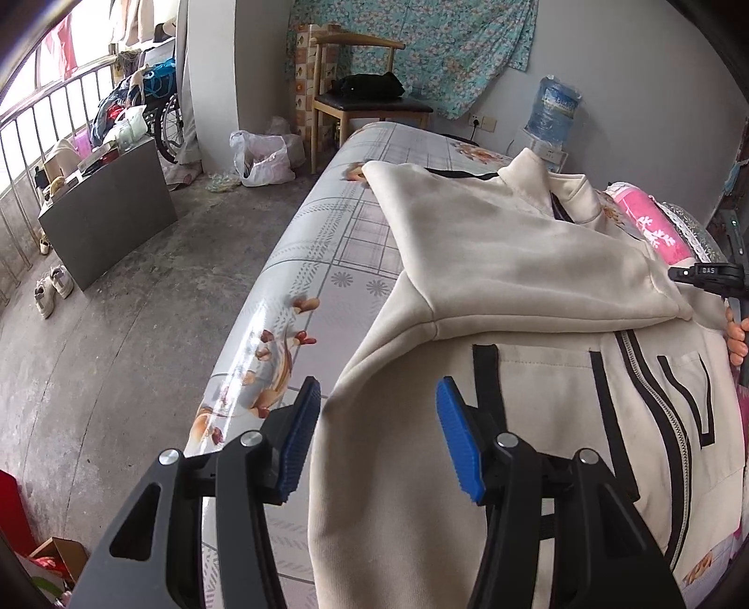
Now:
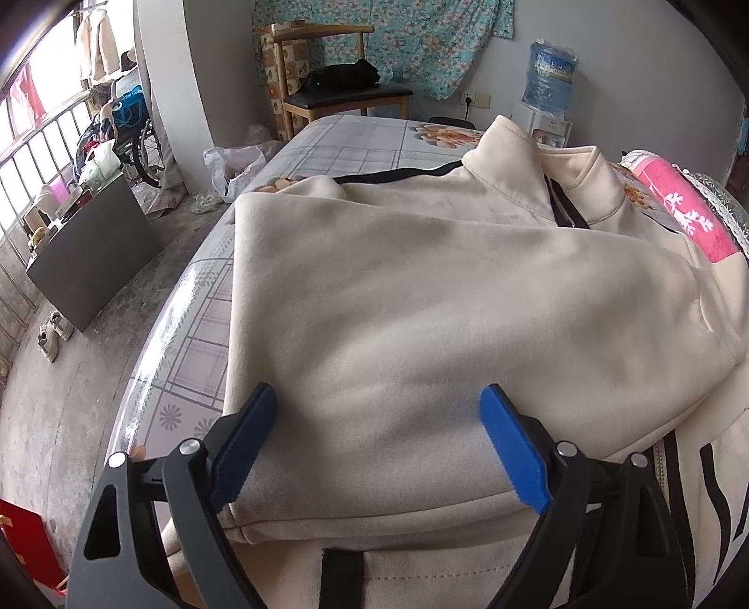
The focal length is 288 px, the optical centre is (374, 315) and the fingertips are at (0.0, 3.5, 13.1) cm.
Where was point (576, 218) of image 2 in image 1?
[567, 218]
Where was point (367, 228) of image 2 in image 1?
[455, 197]
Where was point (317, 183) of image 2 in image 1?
[414, 167]
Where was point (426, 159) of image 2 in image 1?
[469, 168]
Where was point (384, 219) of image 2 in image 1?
[463, 195]
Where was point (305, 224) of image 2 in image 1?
[422, 186]
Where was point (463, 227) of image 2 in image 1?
[505, 210]
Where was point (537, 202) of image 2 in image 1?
[544, 205]
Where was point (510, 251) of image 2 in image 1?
[530, 227]
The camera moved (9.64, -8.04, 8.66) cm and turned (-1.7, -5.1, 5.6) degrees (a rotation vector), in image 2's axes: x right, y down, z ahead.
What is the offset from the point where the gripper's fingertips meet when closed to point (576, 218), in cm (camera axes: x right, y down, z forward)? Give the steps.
In image 1: (567, 218)
Lens distortion: too large to triangulate
Depth ≈ 18.1 cm
Right of the camera ≈ 16.2 cm
Down from the camera ≈ -7.8 cm
From the fingertips = (right, down, depth) − fingertips = (16.2, -7.8, 18.1) − (0.0, 3.5, 13.1) = (16.2, -11.3, 5.0) cm
Between the fingers? no
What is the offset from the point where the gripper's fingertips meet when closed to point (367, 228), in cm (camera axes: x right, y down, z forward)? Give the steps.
In image 1: (455, 197)
Lens distortion: too large to triangulate
Depth ≈ 14.5 cm
Right of the camera = (x − centre x) × depth / focal length = (367 − 374) × 14.5 / 288 = -0.4 cm
Down from the camera = (y − centre y) × depth / focal length = (228 − 315) × 14.5 / 288 = -4.4 cm
From the fingertips = (right, down, depth) − fingertips = (-0.4, -4.4, 14.5) − (0.0, 3.5, 13.1) = (-0.4, -7.9, 1.4) cm
Between the fingers? no
